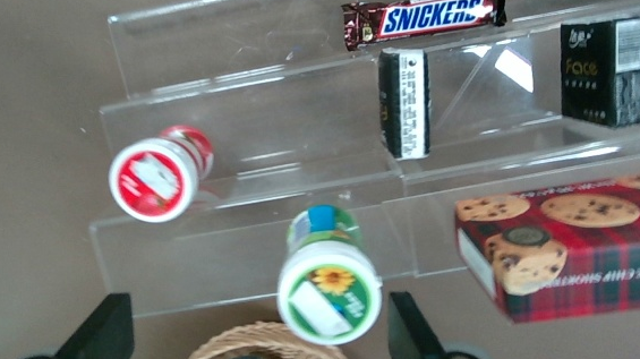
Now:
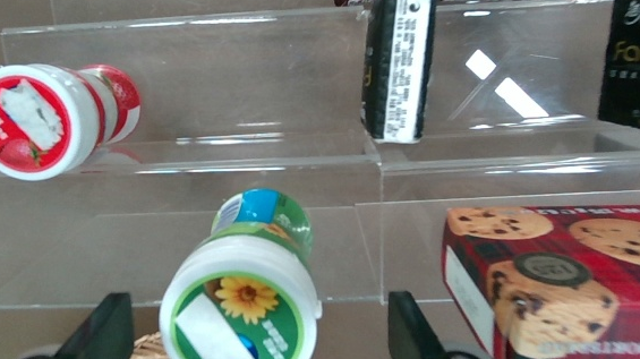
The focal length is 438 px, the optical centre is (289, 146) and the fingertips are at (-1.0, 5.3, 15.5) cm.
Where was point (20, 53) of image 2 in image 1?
[117, 125]
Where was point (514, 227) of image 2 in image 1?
[503, 209]
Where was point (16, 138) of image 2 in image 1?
[147, 194]
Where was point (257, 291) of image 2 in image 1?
[340, 274]
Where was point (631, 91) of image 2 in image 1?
[581, 96]
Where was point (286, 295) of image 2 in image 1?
[357, 275]
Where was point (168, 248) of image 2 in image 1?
[255, 256]
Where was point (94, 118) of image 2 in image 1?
[195, 171]
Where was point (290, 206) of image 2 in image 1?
[342, 215]
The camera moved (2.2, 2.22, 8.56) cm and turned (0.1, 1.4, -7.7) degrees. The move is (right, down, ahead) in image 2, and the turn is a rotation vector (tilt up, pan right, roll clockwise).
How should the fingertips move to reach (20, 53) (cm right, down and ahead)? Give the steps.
Match in image 1: (117, 125)
Lens distortion: small
Without the rotation = (117, 125) rotated by (-0.1, -1.4, 7.7) degrees = (109, 102)
Shift in x = 109 - 20 = 89 px
Pixels from centre = 109 - 289 = -180 px
Depth = (focal length * move right - pixels from centre * move ahead) / shift = (438 * 2.2 - (-180) * 8.56) / 89 = (963.6 - (-1540.8)) / 89 = 2504.4 / 89 = 28.1 cm
Right of the camera = (x - centre x) * depth / focal length = (20 - 289) * 28.1 / 438 = -17.3 cm
Down from the camera = (y - centre y) * depth / focal length = (53 - 146) * 28.1 / 438 = -6.0 cm
From the fingertips = (right, down, depth) - fingertips = (-17.3, -6.0, 28.1) - (-1.0, 5.3, 15.5) = (-16.3, -11.3, 12.6) cm
If I closed now, would that point be between the fingertips? no
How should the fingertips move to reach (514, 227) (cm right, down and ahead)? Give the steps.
Match in image 1: (503, 209)
Lens distortion: small
Without the rotation = (503, 209) rotated by (-0.1, -1.4, 7.7) degrees = (480, 236)
Shift in x = 480 - 514 = -34 px
Pixels from centre = 480 - 289 = 191 px
Depth = (focal length * move right - pixels from centre * move ahead) / shift = (438 * 2.2 - 191 * 8.56) / (-34) = (963.6 - 1634.96) / (-34) = -671.36 / (-34) = 19.7 cm
Right of the camera = (x - centre x) * depth / focal length = (514 - 289) * 19.7 / 438 = 10.1 cm
Down from the camera = (y - centre y) * depth / focal length = (227 - 146) * 19.7 / 438 = 3.6 cm
From the fingertips = (right, down, depth) - fingertips = (10.1, 3.6, 19.7) - (-1.0, 5.3, 15.5) = (11.1, -1.7, 4.2) cm
If I closed now, would that point be between the fingertips? no
